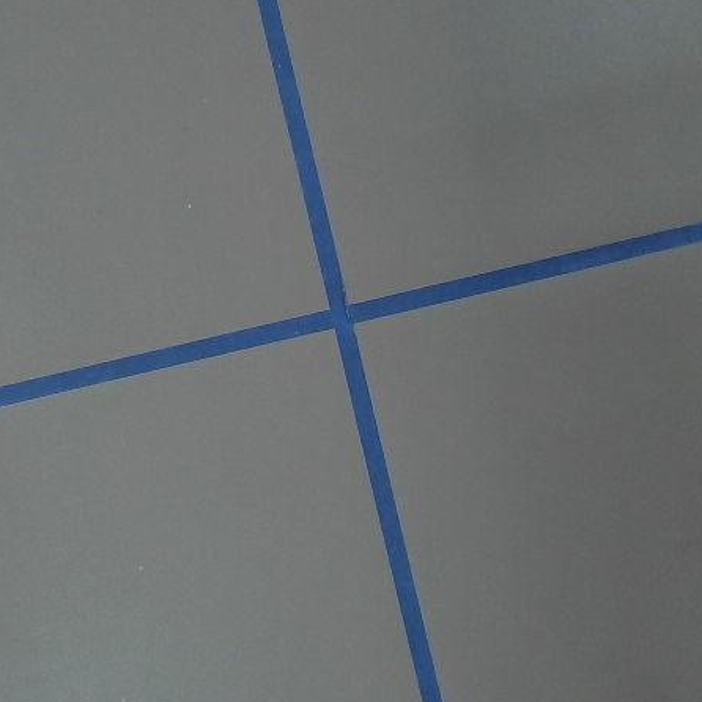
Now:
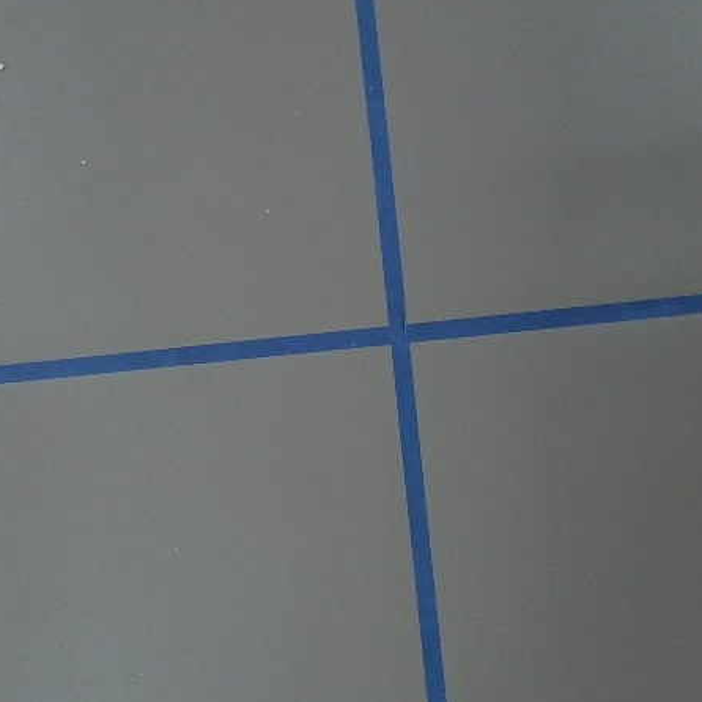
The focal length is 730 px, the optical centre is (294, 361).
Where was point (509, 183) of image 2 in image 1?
[433, 147]
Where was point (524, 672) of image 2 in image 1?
[512, 642]
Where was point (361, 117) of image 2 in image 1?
[273, 97]
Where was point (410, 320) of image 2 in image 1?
[350, 300]
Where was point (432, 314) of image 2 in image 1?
[372, 291]
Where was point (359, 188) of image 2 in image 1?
[281, 170]
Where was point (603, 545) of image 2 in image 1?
[574, 503]
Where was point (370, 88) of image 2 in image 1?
[279, 66]
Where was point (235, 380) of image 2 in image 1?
[178, 386]
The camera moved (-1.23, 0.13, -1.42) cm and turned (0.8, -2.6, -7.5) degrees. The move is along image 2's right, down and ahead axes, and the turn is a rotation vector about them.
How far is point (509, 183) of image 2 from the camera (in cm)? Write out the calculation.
In image 1: (433, 147)
Lens distortion: small
With the camera's turn undone = (433, 147) rotated by (-0.8, 2.6, 7.5) degrees = (493, 178)
Shift in x = 493 - 509 = -16 px
Pixels from centre = 493 - 294 = 199 px
Depth = (focal length * move right - pixels from centre * move ahead) / shift = (730 * (-1.23) - 199 * (-1.42)) / (-16) = (-897.9 - (-282.58)) / (-16) = -615.32 / (-16) = 38.5 cm
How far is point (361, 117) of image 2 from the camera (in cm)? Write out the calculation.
In image 1: (273, 97)
Lens distortion: small
With the camera's turn undone = (273, 97) rotated by (-0.8, 2.6, 7.5) degrees = (340, 110)
Shift in x = 340 - 361 = -21 px
Pixels from centre = 340 - 294 = 46 px
Depth = (focal length * move right - pixels from centre * move ahead) / shift = (730 * (-1.23) - 46 * (-1.42)) / (-21) = (-897.9 - (-65.32)) / (-21) = -832.58 / (-21) = 39.6 cm
